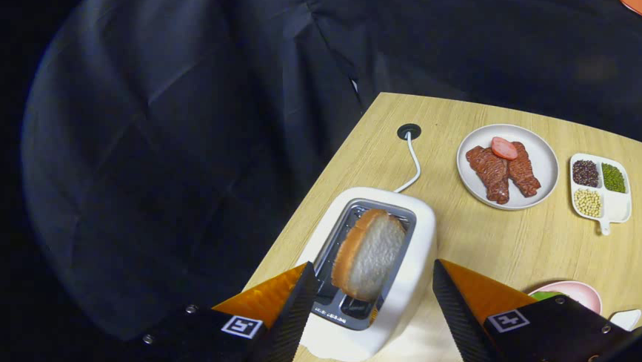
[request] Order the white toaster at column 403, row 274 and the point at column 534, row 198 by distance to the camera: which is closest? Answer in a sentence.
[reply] From the camera's viewpoint, the closer of the white toaster at column 403, row 274 and the point at column 534, row 198 is the white toaster at column 403, row 274.
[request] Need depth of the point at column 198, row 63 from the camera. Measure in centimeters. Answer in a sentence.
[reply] The estimated depth of the point at column 198, row 63 from the camera is 58 cm.
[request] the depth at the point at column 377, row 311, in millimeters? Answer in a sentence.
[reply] The point at column 377, row 311 has a depth from the camera of 188 mm.
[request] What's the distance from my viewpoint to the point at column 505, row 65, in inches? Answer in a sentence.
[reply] The range from the camera to the point at column 505, row 65 is 16 in.
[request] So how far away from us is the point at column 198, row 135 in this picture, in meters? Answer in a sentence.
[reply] The depth of the point at column 198, row 135 is 0.66 m.
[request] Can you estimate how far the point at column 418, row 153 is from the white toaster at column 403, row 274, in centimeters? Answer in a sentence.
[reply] As the crow flies, the white toaster at column 403, row 274 to the point at column 418, row 153 is 35 cm.
